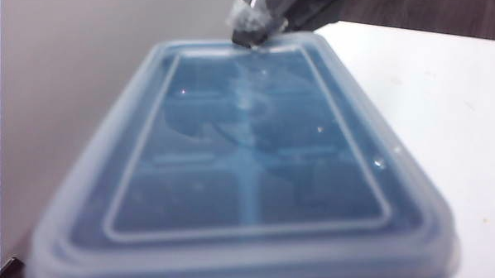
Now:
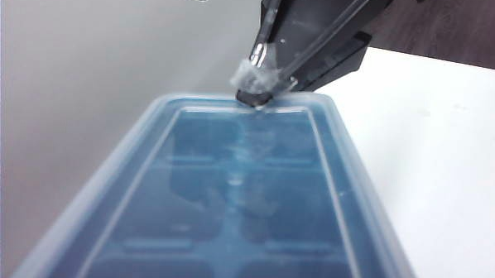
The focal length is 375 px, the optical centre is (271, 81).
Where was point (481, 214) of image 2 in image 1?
[453, 172]
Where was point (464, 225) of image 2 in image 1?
[438, 183]
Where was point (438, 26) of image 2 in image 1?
[409, 3]
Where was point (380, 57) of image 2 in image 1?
[352, 31]
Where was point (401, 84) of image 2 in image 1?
[374, 56]
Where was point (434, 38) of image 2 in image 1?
[405, 16]
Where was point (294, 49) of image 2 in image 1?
moved
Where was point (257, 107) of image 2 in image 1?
moved
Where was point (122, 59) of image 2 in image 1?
[92, 47]
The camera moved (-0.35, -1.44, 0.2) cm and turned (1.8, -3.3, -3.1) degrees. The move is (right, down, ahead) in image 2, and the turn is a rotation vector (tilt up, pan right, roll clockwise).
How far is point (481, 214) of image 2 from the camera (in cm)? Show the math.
Match in image 1: (453, 172)
Lens distortion: small
Corrected for the turn = (453, 172) rotated by (-1.8, 3.3, 3.1) degrees = (476, 198)
Shift in y = 198 - 214 = -16 px
Pixels from centre = 198 - 81 = 117 px
Depth = (focal length * move down - pixels from centre * move ahead) / shift = (375 * (-1.44) - 117 * 0.2) / (-16) = (-540 - 23.4) / (-16) = -563.4 / (-16) = 35.2 cm
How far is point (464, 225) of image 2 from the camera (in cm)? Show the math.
Match in image 1: (438, 183)
Lens distortion: small
Corrected for the turn = (438, 183) rotated by (-1.8, 3.3, 3.1) degrees = (460, 209)
Shift in y = 209 - 225 = -16 px
Pixels from centre = 209 - 81 = 128 px
Depth = (focal length * move down - pixels from centre * move ahead) / shift = (375 * (-1.44) - 128 * 0.2) / (-16) = (-540 - 25.6) / (-16) = -565.6 / (-16) = 35.4 cm
